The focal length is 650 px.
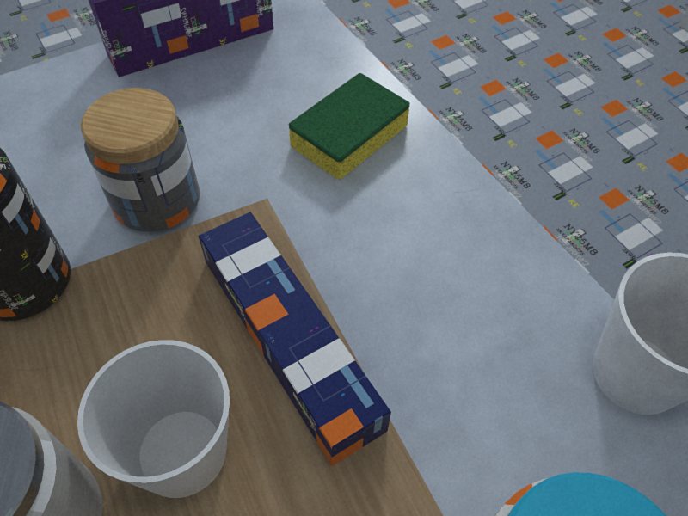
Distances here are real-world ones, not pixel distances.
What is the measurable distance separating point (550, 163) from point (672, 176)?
0.279 metres

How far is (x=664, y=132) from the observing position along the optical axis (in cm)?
157.5

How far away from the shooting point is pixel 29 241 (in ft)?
1.413

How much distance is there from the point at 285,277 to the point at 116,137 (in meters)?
0.155

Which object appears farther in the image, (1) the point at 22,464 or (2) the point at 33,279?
(2) the point at 33,279

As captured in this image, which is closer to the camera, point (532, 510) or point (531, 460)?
point (532, 510)

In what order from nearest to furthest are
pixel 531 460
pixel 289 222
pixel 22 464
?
pixel 22 464 < pixel 531 460 < pixel 289 222

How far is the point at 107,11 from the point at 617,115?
4.485 feet

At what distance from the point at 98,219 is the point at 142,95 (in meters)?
0.116

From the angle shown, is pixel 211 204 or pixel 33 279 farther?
pixel 211 204

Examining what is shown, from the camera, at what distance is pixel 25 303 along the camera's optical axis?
0.458m

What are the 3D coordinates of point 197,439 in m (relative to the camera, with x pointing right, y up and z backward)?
(-0.096, -0.119, -0.423)

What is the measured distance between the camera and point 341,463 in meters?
0.420

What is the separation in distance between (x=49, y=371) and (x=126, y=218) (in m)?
0.130

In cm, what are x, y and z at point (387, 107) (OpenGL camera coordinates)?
(3.9, 13.3, -57.3)

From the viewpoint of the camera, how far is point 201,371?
1.278 ft

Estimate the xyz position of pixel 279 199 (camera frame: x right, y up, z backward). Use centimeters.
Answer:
(-5.4, 4.9, -54.9)

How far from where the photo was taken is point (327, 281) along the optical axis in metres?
0.502

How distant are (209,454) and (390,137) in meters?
0.339

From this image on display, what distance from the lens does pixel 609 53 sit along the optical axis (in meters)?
1.746

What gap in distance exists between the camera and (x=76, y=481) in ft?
1.170

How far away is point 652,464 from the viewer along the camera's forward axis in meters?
0.424

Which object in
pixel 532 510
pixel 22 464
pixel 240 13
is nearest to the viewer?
pixel 532 510
